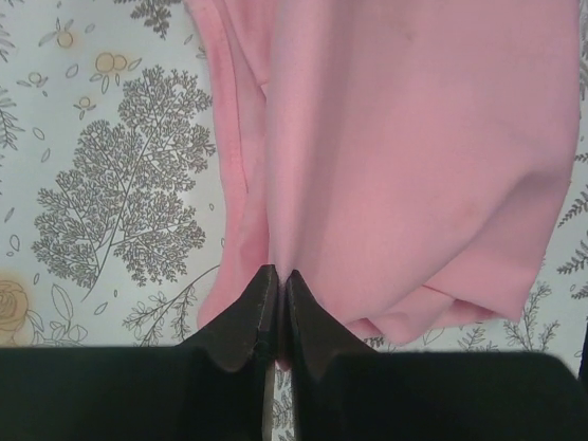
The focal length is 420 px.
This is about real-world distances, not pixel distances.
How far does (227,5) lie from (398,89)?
103 mm

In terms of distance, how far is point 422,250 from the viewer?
18.6 centimetres

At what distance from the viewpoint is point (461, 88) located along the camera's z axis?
197 millimetres

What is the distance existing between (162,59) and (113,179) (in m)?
0.072

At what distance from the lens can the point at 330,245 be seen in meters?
0.176

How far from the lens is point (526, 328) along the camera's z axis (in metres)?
0.262

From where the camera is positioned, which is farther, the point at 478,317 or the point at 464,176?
the point at 478,317

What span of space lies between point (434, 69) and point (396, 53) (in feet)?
0.065

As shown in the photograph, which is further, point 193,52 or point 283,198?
point 193,52

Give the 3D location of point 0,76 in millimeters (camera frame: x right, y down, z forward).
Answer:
(-157, -77, 216)

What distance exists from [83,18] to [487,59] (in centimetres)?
21.2

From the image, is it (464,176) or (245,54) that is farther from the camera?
(245,54)

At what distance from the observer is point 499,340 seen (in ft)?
0.850

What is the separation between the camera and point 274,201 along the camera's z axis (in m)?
0.141

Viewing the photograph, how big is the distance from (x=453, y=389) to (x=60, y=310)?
23.5 centimetres

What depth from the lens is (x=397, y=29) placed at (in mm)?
193

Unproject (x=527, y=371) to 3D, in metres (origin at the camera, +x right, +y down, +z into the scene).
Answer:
(0.018, 0.012, 0.032)

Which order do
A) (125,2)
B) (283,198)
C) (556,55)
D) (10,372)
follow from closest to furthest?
(10,372), (283,198), (556,55), (125,2)

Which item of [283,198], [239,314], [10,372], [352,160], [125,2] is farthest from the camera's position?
[125,2]

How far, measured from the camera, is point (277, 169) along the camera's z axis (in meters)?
0.140

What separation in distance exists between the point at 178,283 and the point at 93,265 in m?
0.046

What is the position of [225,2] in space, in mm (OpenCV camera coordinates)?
(-36, -116, 221)

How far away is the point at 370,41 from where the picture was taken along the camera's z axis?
0.614 feet
